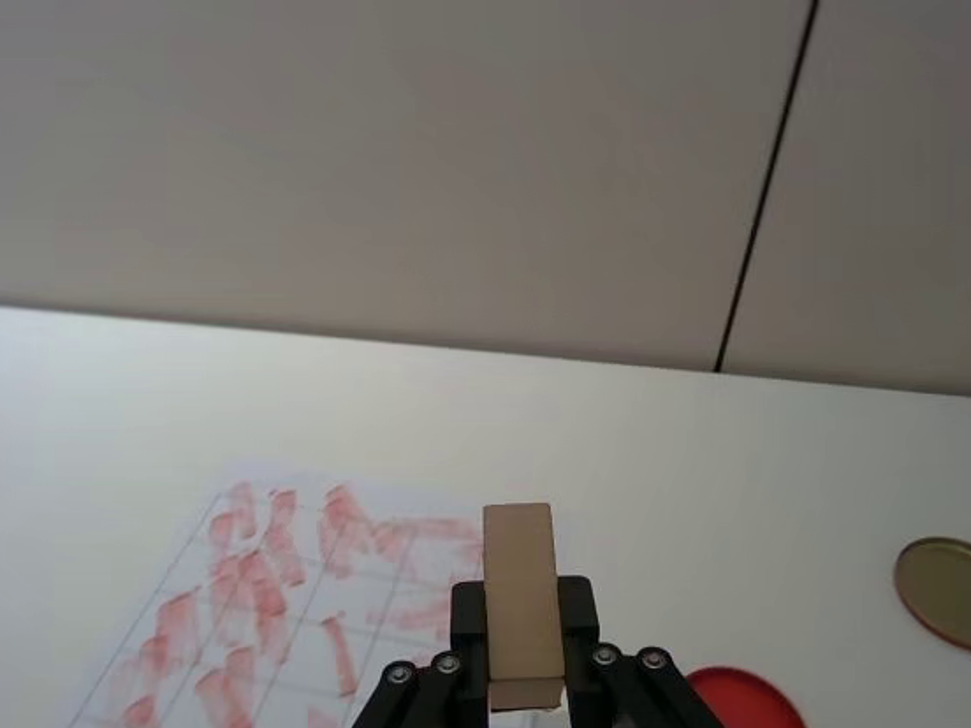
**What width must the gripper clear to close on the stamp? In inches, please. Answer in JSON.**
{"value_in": 0.7}

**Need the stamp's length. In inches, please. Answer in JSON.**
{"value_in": 1.9}

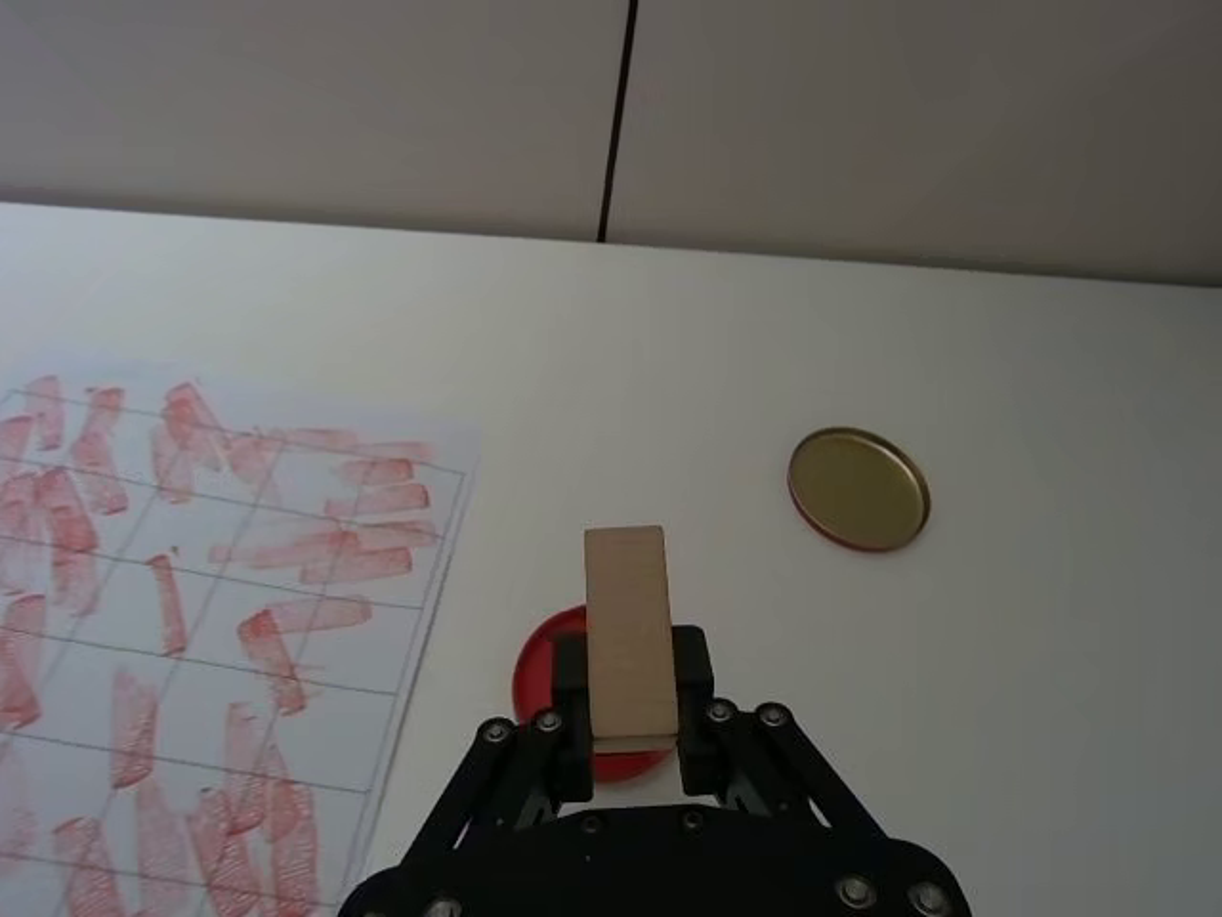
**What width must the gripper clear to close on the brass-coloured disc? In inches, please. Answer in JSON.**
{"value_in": 2.7}

